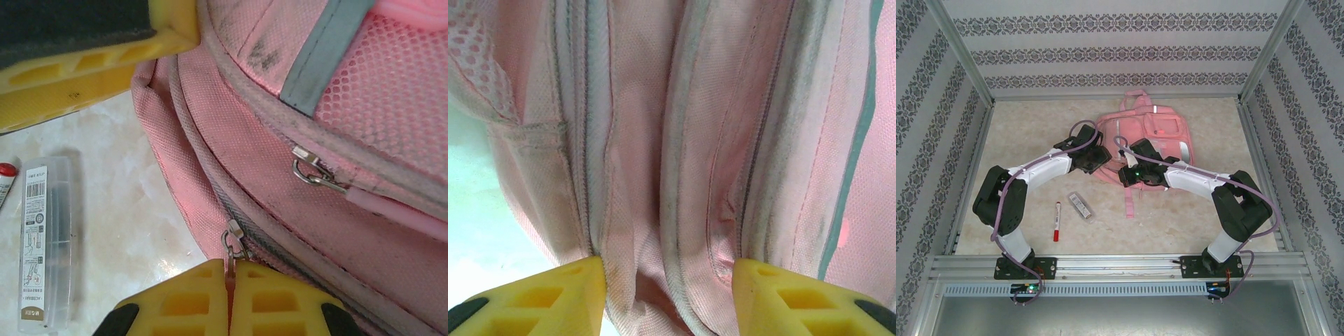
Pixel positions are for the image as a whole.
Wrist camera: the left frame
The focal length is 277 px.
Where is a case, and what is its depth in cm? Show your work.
Location: (45, 238)
Endpoints: (20, 244), (74, 245)
Span in the image = √((74 − 20)² + (245 − 244)²) = 54 px
True span ≈ 4.2 cm
Depth = focal length × true span / span in the image = 277 × 4.2 / 54 = 21.5 cm
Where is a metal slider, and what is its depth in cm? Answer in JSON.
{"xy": [236, 227], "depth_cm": 9.3}
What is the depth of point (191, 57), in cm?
10.3
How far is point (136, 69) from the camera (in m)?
0.115
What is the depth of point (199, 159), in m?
0.101
